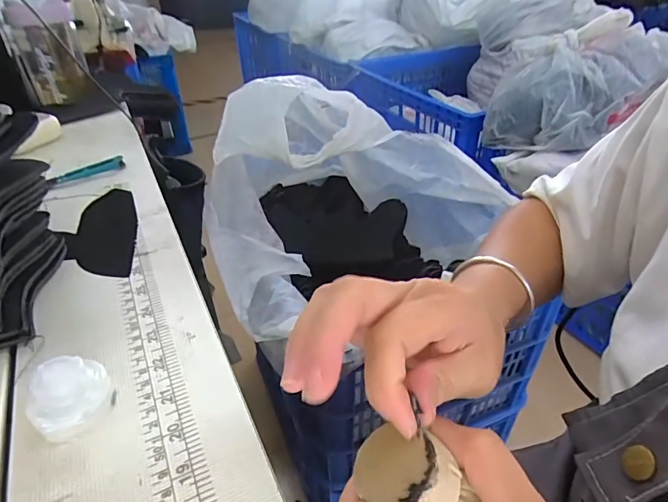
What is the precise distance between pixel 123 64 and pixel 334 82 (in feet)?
3.03

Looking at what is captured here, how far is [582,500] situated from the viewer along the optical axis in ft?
0.97

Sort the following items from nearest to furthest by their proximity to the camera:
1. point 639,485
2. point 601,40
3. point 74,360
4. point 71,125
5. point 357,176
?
point 639,485, point 74,360, point 71,125, point 357,176, point 601,40

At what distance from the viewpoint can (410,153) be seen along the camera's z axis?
2.703 ft

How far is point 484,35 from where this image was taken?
179.5cm

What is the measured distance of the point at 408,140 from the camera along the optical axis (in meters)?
0.83

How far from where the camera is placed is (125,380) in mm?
261

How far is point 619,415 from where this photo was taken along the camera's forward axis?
0.757 feet

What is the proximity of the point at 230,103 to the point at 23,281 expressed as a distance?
0.42 meters

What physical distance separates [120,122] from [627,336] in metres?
0.58

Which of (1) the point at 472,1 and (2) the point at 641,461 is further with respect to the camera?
(1) the point at 472,1

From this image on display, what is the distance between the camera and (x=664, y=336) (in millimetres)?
220

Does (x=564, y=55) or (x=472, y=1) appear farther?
(x=472, y=1)

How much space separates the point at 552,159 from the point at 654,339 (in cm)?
90.7

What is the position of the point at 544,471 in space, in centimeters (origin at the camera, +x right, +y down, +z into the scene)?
(16.9, 17.6, 34.7)

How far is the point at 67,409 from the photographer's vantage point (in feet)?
0.74

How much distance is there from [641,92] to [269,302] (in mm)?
969

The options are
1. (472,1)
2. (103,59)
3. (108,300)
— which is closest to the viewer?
(108,300)

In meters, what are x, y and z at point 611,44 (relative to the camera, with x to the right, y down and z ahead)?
(0.625, -0.465, 0.986)

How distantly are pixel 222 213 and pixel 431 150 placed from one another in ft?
1.37

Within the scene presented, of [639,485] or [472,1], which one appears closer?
[639,485]

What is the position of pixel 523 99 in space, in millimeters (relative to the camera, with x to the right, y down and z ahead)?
(433, -347, 1001)

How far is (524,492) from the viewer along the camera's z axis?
16.6 centimetres
